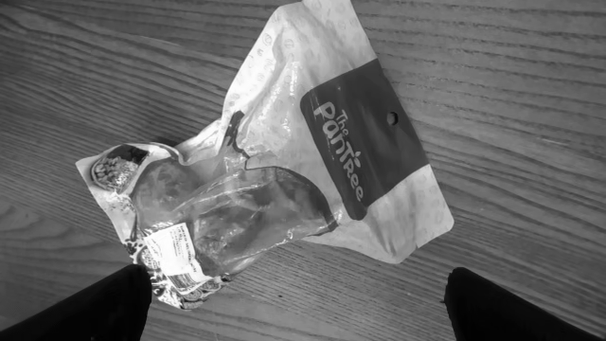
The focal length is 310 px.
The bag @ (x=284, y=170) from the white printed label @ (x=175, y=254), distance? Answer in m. 0.092
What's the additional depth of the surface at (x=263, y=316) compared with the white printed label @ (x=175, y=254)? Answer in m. 0.036
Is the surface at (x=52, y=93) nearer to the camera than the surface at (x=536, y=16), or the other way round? surface at (x=536, y=16)
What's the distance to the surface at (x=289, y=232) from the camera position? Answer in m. 0.168
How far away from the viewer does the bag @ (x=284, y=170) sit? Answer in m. 0.170
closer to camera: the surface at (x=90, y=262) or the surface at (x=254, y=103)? surface at (x=254, y=103)
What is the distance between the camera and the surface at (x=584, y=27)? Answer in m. 0.156
